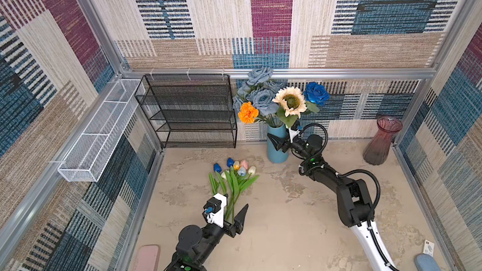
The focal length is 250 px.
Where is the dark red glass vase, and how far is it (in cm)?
(377, 152), 106.1 cm
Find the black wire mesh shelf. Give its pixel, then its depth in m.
(191, 110), 1.130 m
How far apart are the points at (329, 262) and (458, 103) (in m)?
0.721
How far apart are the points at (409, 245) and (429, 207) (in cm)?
24.6
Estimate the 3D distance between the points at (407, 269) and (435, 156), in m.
0.465
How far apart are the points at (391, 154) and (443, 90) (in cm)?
35.7
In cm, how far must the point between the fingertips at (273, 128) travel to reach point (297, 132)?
13.5
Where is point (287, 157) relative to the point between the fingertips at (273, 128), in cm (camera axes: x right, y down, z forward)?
6.7, 11.6, 12.6
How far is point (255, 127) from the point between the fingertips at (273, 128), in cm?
19.6
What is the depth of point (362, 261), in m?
0.870
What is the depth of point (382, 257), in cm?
70.2
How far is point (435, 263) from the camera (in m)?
0.839
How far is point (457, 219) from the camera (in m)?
0.889
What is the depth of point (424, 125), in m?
1.071
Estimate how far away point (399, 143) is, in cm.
127.8
